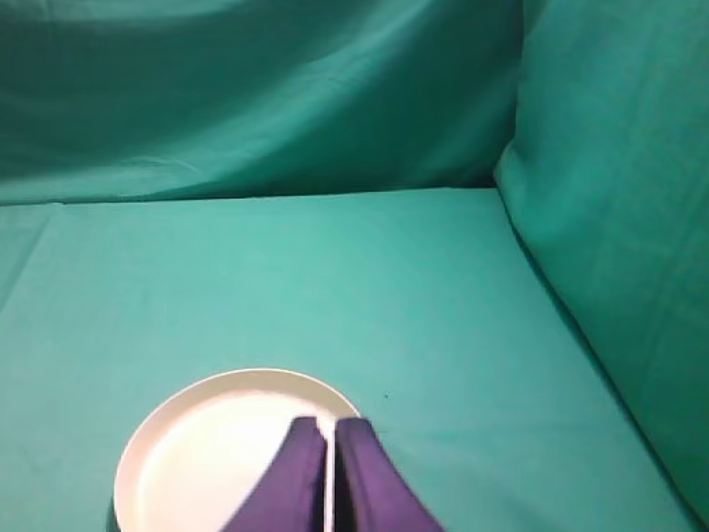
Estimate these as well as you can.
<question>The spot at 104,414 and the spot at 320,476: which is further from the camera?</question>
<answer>The spot at 104,414</answer>
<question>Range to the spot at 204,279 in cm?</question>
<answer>67.5cm</answer>
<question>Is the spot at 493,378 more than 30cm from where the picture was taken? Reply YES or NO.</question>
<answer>YES</answer>
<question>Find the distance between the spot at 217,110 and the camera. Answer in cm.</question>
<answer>75.2cm</answer>
